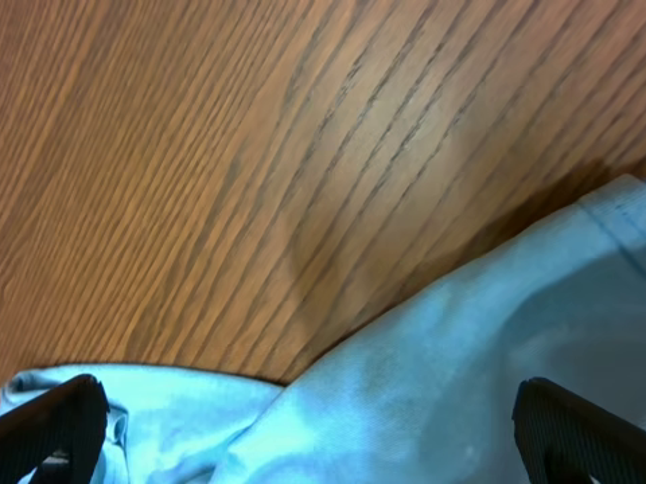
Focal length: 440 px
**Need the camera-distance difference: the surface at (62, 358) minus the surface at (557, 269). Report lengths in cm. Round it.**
9 centimeters

